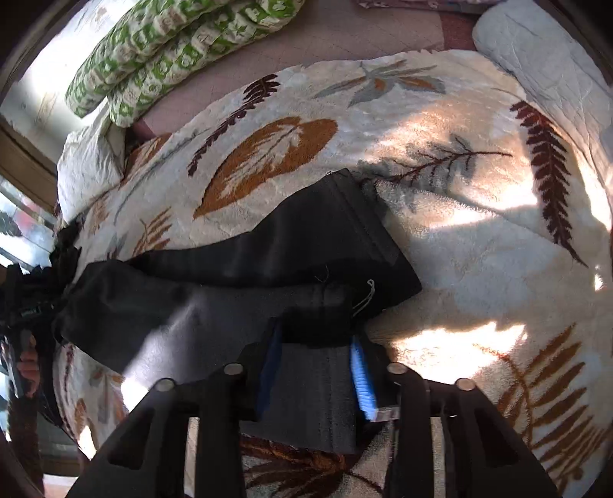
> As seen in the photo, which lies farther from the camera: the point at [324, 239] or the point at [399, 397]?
point at [324, 239]
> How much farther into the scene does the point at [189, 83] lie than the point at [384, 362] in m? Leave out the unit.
0.221
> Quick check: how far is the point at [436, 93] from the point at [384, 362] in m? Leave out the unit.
0.273
